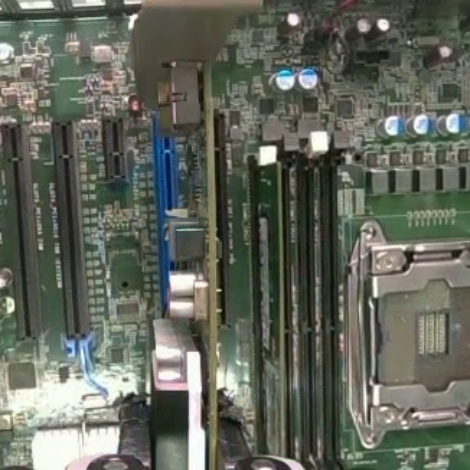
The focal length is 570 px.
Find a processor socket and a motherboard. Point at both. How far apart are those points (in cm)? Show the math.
Processor socket: at (430, 306), depth ≈ 24.9 cm
Motherboard: at (407, 146), depth ≈ 24.3 cm
Difference in the image plane ≈ 7.1 cm
Depth difference = 24.9 - 24.3 = 0.6 cm
Straight-line distance = √(difference in the image plane² + depth difference²) = √(7.1² + 0.6²) = 7.1 cm
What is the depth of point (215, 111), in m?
0.237
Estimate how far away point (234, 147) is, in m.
0.240
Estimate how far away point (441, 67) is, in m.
0.240
